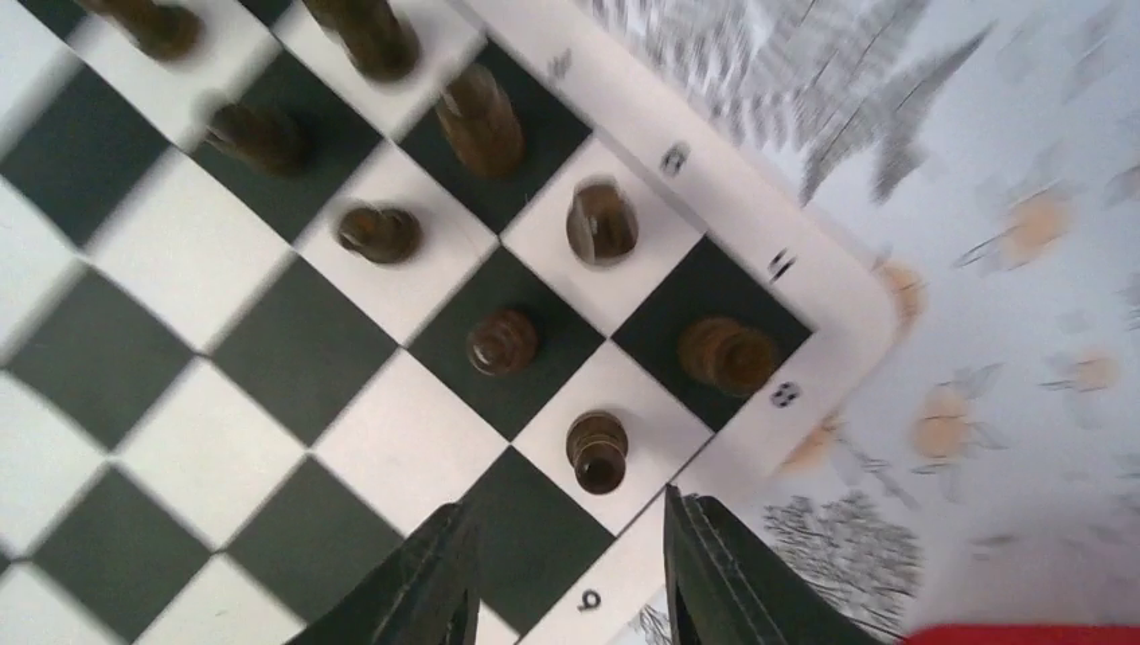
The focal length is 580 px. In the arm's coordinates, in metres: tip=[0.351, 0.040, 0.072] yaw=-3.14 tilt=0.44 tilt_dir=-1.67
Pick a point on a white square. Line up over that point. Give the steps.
White square: at (397, 292)
Spot straight below the gripper: (578, 474)
Offset right in the image: about -0.045 m
Offset up in the image: about 0.043 m
Image right, in the arm's axes = (cos(yaw), sin(yaw)) = (cos(-3.14), sin(-3.14)) = (-1.000, -0.002)
Image up, in the arm's axes = (-sin(yaw), cos(yaw)) = (0.002, -1.000)
Move = offset right * image right + offset up * image up = -0.045 * (-1.000, -0.002) + 0.043 * (0.002, -1.000) = (0.045, -0.043) m
New position = tip + move = (0.351, 0.040) + (0.045, -0.043) = (0.396, -0.003) m
Length of the move = sqrt(0.045^2 + (-0.043)^2) = 0.062 m
Lined up already (within 0.02 m)? 0.062 >= 0.02, so no
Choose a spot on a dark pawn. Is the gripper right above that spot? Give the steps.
Dark pawn: at (596, 440)
Spot straight below the gripper: (578, 474)
Offset right in the image: about 0.005 m
Offset up in the image: about 0.006 m
Image right, in the arm's axes = (cos(yaw), sin(yaw)) = (cos(-3.14), sin(-3.14)) = (-1.000, -0.002)
Image up, in the arm's axes = (-sin(yaw), cos(yaw)) = (0.002, -1.000)
Move = offset right * image right + offset up * image up = 0.005 * (-1.000, -0.002) + 0.006 * (0.002, -1.000) = (-0.005, -0.006) m
New position = tip + move = (0.351, 0.040) + (-0.005, -0.006) = (0.346, 0.034) m
Length of the move = sqrt((-0.005)^2 + (-0.006)^2) = 0.008 m
Lined up (within 0.02 m)? 0.008 < 0.02, so yes
